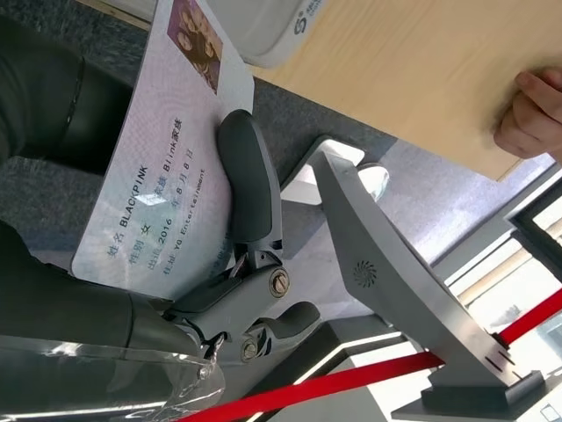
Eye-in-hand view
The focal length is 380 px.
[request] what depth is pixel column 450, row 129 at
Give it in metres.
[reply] about 0.4 m
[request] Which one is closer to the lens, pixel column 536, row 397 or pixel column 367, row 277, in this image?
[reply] pixel column 536, row 397
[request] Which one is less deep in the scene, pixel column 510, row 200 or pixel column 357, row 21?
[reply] pixel column 357, row 21
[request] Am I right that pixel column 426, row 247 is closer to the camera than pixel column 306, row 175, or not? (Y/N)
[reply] N
